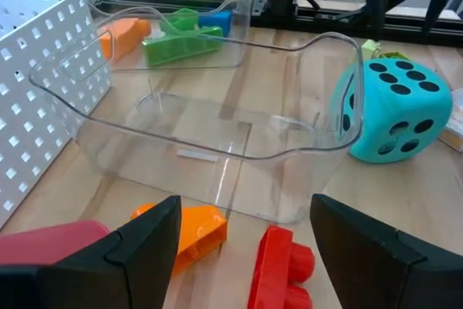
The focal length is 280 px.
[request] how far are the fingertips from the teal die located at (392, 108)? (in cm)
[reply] 20.0 centimeters
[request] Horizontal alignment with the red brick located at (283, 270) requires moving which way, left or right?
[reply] Right
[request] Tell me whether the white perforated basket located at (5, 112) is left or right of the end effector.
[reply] Left
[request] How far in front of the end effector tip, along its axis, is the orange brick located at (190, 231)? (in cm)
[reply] 8.0 centimeters
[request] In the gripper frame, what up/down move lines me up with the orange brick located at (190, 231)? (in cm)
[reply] 6.8 centimeters down
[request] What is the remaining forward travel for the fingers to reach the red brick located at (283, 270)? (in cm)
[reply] 5.3 centimeters
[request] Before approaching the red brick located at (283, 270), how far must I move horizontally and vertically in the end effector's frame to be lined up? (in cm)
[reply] 3.1 centimeters right; 8.0 centimeters down
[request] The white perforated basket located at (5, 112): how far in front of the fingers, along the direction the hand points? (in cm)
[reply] 13.1 centimeters
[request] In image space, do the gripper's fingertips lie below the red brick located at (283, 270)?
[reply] No
